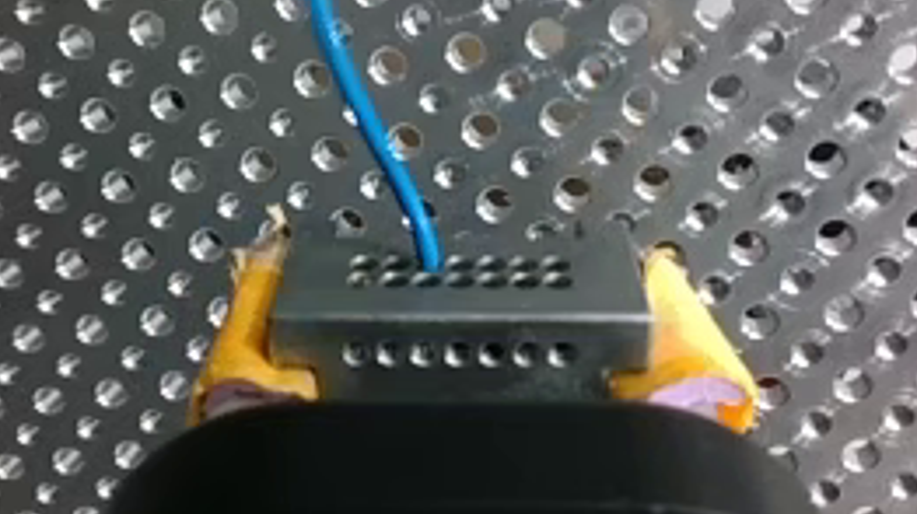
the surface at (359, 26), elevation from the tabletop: 0 cm
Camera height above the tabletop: 25 cm
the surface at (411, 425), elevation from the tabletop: 18 cm
